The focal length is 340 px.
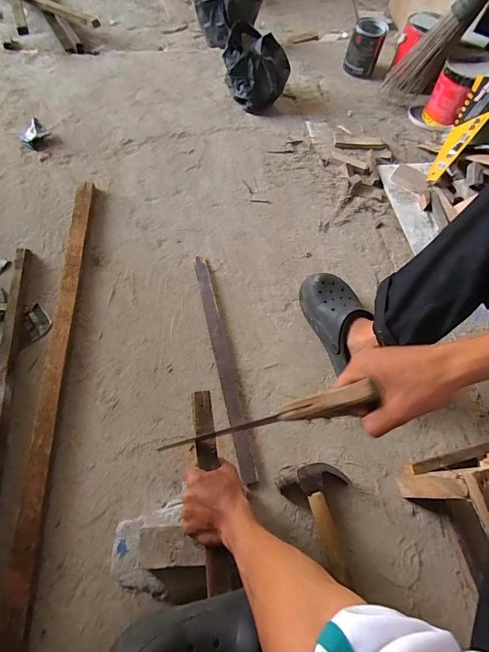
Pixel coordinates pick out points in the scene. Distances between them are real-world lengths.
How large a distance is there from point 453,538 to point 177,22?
182.8 centimetres

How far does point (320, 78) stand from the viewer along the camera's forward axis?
3.844ft

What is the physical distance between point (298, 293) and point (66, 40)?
3.998 ft

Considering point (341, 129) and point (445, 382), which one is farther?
point (341, 129)

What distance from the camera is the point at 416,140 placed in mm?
1043

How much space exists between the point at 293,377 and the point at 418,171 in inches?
27.37

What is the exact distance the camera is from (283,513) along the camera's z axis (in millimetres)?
607

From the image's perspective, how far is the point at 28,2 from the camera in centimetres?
121.0

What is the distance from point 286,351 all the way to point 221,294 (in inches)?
7.76

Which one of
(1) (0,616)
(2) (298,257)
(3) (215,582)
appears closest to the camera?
(3) (215,582)

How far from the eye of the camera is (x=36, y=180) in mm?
903

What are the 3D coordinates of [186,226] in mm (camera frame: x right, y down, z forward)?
(-147, -252, 864)

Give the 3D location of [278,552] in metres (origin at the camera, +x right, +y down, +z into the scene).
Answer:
(0.033, 0.216, 0.325)

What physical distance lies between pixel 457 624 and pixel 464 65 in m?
1.298

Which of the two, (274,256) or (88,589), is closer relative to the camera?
(88,589)

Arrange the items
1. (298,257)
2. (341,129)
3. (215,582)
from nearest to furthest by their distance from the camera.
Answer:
(215,582) → (298,257) → (341,129)

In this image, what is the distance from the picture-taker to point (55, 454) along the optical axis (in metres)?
0.631

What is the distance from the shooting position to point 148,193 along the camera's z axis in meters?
0.904

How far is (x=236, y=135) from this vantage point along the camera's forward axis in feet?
3.354

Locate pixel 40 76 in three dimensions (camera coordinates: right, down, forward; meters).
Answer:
(-0.652, -0.799, 1.093)

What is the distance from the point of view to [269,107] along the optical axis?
3.452ft

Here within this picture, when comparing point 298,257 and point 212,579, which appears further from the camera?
point 298,257

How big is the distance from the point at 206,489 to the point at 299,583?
0.735 feet
